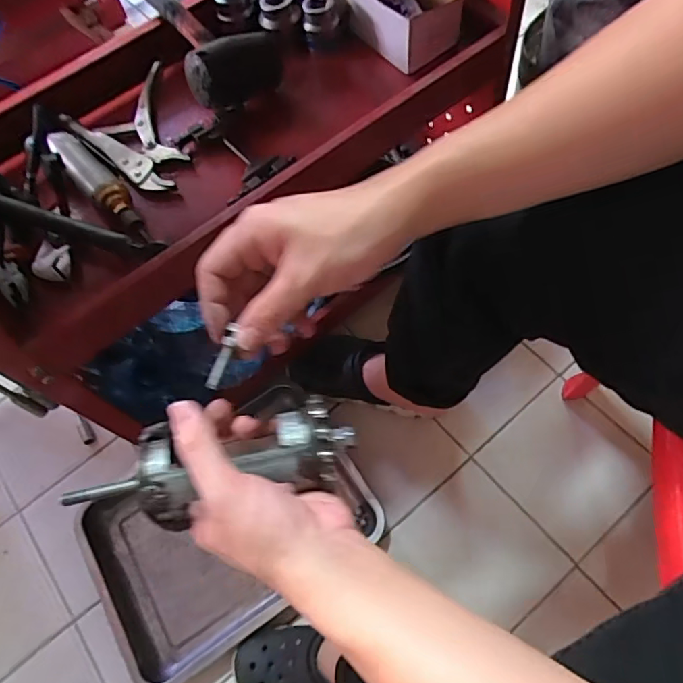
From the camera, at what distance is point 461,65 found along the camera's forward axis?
0.593 metres

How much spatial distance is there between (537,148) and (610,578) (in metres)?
0.648

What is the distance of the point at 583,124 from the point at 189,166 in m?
0.462

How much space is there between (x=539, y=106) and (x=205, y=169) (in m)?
0.440

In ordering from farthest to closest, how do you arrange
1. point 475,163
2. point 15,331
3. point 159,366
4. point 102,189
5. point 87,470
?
1. point 87,470
2. point 159,366
3. point 102,189
4. point 15,331
5. point 475,163

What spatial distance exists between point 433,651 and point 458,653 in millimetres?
11

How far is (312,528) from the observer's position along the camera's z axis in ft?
0.883

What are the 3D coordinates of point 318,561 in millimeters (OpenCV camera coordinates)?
(-11, 107, 257)

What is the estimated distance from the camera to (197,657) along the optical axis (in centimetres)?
68.5

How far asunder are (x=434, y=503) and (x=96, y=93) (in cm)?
79.5

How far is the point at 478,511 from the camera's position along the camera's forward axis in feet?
2.527

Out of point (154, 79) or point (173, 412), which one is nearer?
point (173, 412)

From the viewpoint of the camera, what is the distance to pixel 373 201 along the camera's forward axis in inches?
11.16

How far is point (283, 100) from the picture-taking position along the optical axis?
0.676 metres

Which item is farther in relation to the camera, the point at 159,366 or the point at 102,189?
the point at 159,366

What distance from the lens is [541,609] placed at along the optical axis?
2.289 feet

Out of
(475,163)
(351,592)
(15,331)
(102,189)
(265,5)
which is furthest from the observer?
(265,5)

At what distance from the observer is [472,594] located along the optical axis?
71.5cm

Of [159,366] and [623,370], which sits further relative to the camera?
[159,366]

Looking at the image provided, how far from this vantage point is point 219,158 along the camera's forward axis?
2.074 feet

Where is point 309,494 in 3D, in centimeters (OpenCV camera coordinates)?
(-1.8, 8.8, 30.5)

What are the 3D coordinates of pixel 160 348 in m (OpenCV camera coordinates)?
(-0.247, 0.010, 0.727)

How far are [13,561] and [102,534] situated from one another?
14.2cm
